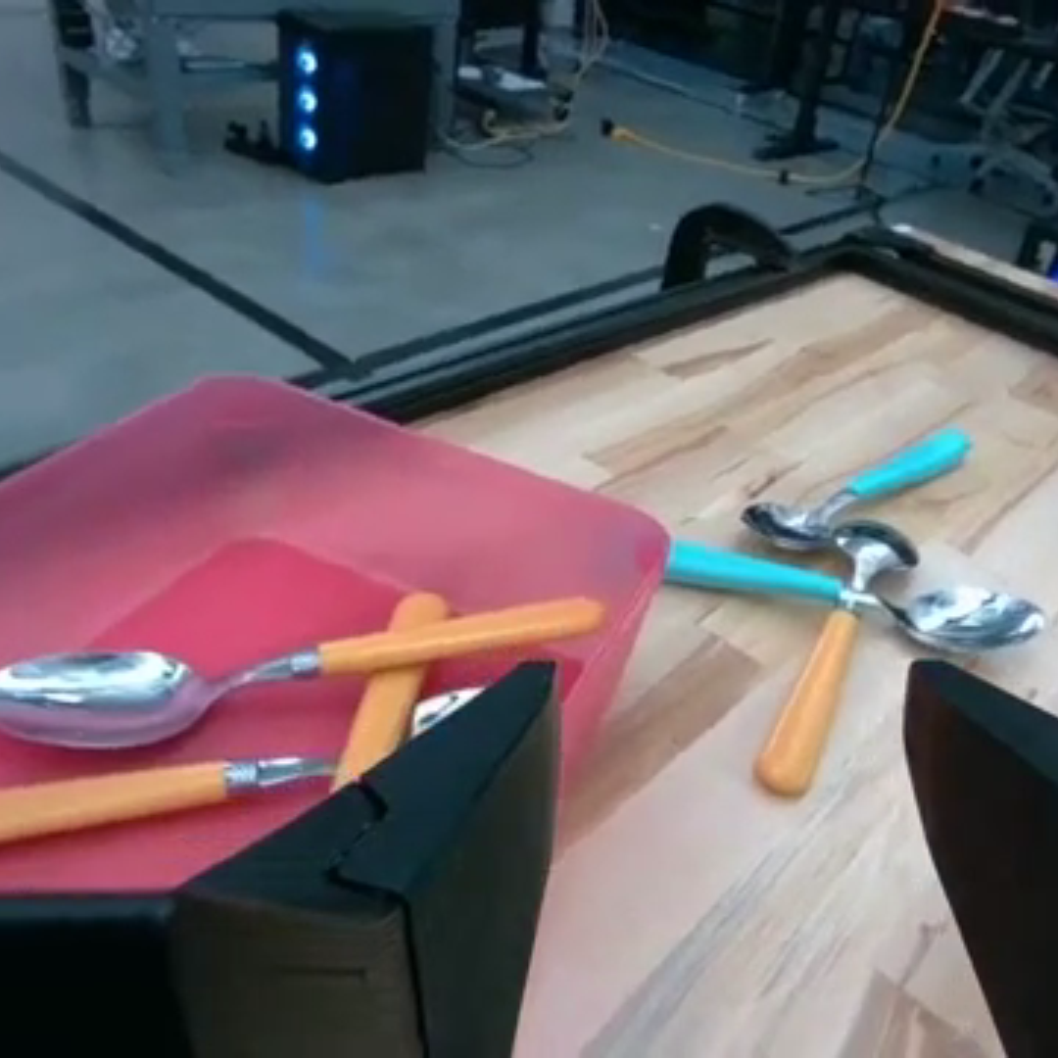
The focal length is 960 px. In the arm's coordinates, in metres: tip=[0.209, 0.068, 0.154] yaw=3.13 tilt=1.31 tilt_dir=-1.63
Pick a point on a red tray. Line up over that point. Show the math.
Red tray: at (163, 483)
Where the gripper would land: below the picture
Gap right in the picture: about -0.163 m
Gap up in the picture: about 0.214 m
Picture right, in the arm's axes = (cos(yaw), sin(yaw)) = (cos(3.13), sin(3.13)) = (-1.000, 0.012)
Picture up, in the arm's axes = (-sin(yaw), cos(yaw)) = (-0.012, -1.000)
Move = gap right * picture right + gap up * picture up = -0.163 * (-1.000, 0.012) + 0.214 * (-0.012, -1.000) = (0.160, -0.216) m
New position = tip + move = (0.209, 0.068) + (0.160, -0.216) = (0.369, -0.148) m
Distance to move = sqrt(0.160^2 + (-0.216)^2) = 0.269 m
Lined up already (within 0.02 m)? 0.269 >= 0.02, so no
